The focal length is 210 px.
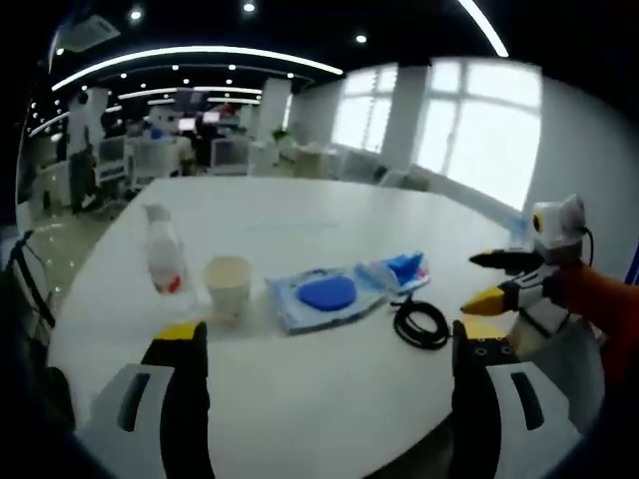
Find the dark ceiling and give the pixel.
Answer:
(300, 25)

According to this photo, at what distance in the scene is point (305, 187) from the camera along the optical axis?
1.037 meters

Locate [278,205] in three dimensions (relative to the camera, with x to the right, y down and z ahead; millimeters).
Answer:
(-175, -103, 734)

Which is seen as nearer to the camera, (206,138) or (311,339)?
(311,339)

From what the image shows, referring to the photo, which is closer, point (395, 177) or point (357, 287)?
point (357, 287)

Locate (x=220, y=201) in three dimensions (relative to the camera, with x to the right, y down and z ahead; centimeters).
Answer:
(-37.6, -11.6, 66.9)

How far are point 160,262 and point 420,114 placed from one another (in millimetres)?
3262

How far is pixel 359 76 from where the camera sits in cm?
347.9

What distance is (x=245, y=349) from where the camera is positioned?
0.231 meters

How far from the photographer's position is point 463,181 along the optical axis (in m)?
2.126

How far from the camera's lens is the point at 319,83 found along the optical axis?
4.759 meters

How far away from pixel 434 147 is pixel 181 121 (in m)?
3.609

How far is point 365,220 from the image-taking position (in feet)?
2.484

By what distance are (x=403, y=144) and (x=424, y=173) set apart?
59.9 centimetres

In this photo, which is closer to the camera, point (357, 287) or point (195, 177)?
point (357, 287)

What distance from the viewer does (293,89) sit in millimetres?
5342

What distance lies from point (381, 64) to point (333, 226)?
401.6 cm

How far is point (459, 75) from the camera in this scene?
178.8 centimetres
